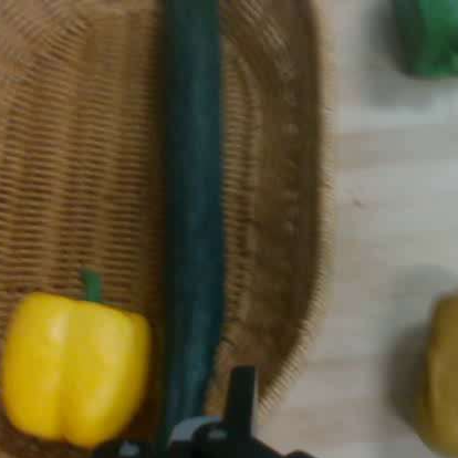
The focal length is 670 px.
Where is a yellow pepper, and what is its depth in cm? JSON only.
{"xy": [74, 367], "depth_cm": 34.2}
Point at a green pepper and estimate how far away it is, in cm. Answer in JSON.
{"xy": [454, 33], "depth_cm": 39.8}
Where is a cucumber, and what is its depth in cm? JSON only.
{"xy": [193, 199], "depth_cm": 37.8}
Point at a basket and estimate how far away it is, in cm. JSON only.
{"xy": [302, 166], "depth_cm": 38.6}
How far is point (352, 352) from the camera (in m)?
0.399
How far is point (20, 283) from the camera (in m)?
0.407
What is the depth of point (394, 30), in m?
0.452
